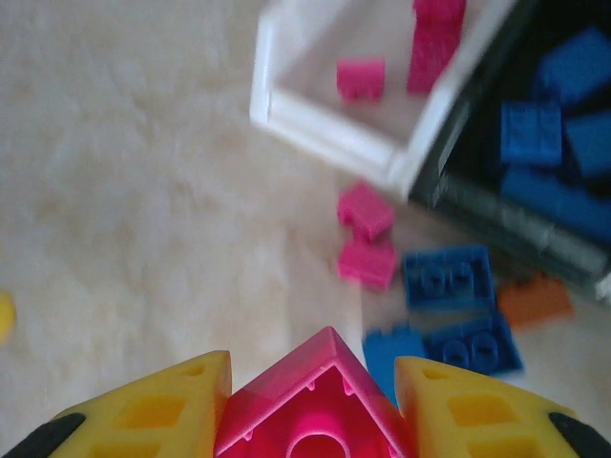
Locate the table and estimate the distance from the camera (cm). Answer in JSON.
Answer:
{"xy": [124, 218], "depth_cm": 28.9}

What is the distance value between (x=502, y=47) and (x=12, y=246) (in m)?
0.37

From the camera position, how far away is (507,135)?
0.21 m

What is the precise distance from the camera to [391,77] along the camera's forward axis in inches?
11.03

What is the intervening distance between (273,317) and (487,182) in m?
0.15

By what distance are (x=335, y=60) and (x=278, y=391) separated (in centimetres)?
27.5

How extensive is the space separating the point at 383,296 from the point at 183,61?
257 millimetres

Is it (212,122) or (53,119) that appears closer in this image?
(212,122)

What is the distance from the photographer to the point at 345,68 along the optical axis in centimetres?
25.1

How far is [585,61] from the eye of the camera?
0.22 metres

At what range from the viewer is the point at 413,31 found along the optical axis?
0.29 metres

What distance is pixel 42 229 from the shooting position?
0.985 feet

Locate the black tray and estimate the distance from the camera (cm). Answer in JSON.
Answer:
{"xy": [496, 229], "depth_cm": 20.7}

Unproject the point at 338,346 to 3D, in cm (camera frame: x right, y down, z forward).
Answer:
(0.7, 2.5, 8.2)

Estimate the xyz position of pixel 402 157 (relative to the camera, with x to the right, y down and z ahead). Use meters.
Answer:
(0.055, -0.043, 0.214)

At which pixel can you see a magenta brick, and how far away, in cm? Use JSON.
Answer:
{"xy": [320, 409], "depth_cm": 8.0}

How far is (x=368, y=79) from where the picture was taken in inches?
10.09

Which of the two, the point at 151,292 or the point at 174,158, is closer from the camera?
the point at 151,292

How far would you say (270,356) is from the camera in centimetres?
24.2

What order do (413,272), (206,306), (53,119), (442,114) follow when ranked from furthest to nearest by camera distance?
(53,119) → (206,306) → (413,272) → (442,114)
